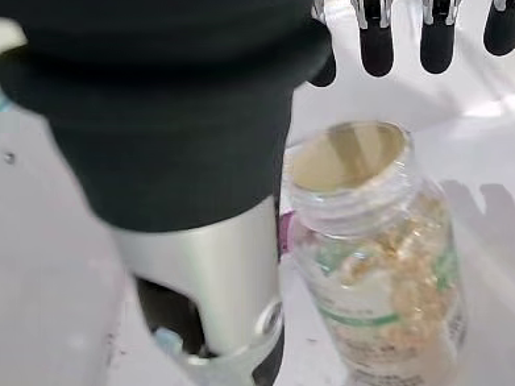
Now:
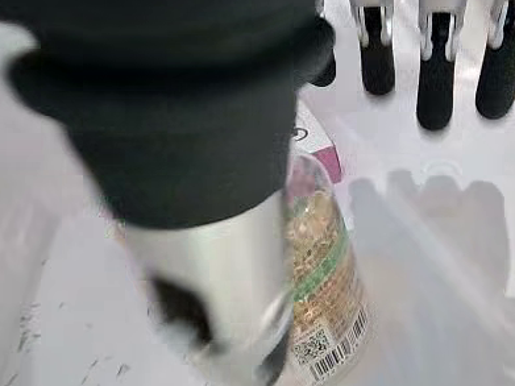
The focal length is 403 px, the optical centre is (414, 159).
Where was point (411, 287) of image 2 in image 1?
[475, 315]
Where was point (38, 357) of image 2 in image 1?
[124, 367]
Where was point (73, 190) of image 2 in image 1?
hidden
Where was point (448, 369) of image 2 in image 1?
out of view
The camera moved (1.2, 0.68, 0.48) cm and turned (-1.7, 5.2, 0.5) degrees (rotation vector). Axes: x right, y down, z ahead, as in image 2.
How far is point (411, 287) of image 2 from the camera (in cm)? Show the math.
In image 1: (475, 315)
Lens distortion: small
Corrected for the turn = (475, 315) rotated by (1.7, -5.2, -0.5) degrees = (439, 300)
Shift in x = 439 - 411 = 28 px
Pixels from centre = 439 - 414 = 25 px
Depth = (focal length · move right - pixels from centre · move ahead) / shift = (403 · 1.2 - 25 · 0.48) / 28 = (483.6 - 12) / 28 = 471.6 / 28 = 16.8 cm
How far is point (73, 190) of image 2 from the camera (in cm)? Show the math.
In image 1: hidden, so can't triangulate
Estimated depth ≈ 24.2 cm
